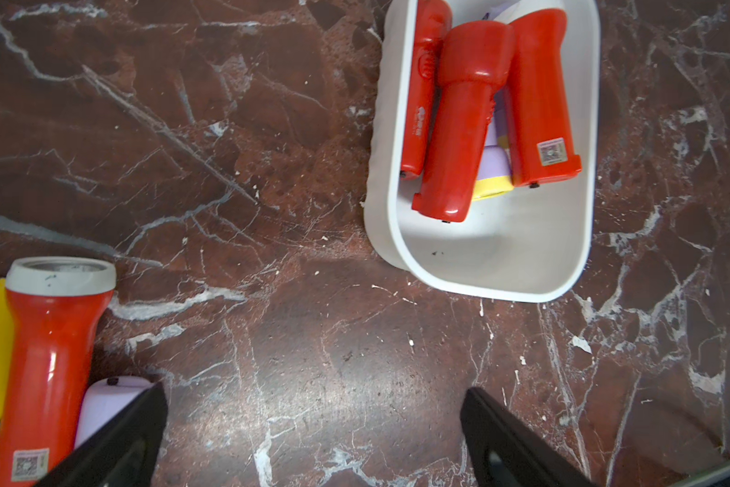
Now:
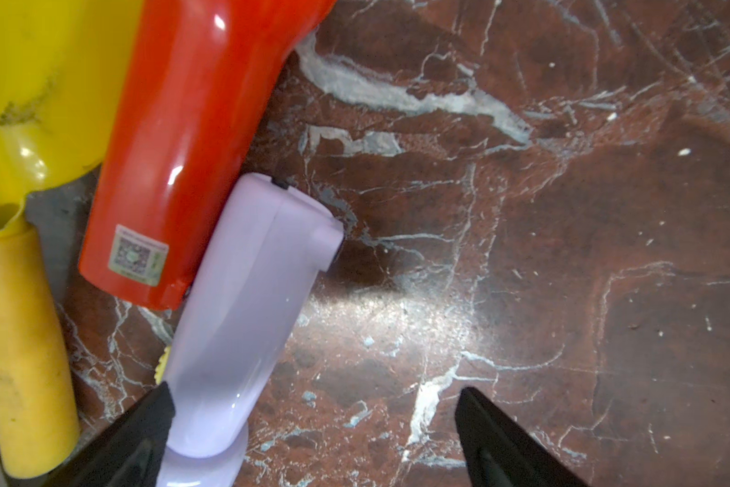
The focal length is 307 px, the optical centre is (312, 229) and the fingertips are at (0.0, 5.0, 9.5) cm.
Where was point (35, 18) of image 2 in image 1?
out of view
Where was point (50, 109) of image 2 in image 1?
out of view
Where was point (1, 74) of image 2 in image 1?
out of view
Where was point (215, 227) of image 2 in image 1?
[78, 423]
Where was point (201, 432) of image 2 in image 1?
out of view
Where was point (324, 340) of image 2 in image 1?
[180, 458]
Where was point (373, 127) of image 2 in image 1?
[164, 325]
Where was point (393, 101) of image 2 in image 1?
[170, 309]
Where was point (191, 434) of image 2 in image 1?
out of view
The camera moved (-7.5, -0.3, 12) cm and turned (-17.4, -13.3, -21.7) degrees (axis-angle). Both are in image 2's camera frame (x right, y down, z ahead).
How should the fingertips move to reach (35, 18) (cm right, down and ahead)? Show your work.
Match in image 1: out of view, so can't triangulate
Estimated depth ≈ 8.3 cm
Right of the camera ≈ -7.6 cm
Down from the camera ≈ -5.4 cm
From the fingertips = (right, down, depth) - fingertips = (-7.6, -5.4, 8.3) - (0.0, 5.0, 9.5) = (-7.6, -10.4, -1.2) cm
If I closed now, would that point be between the fingertips? no
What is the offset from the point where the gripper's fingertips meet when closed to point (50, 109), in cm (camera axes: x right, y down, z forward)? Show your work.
Match in image 1: out of view, so can't triangulate
Estimated depth ≈ 8.4 cm
Right of the camera ≈ -7.2 cm
Down from the camera ≈ -3.1 cm
From the fingertips = (right, down, depth) - fingertips = (-7.2, -3.1, 8.4) - (0.0, 5.0, 9.5) = (-7.2, -8.1, -1.1) cm
If I closed now, would that point be between the fingertips? no
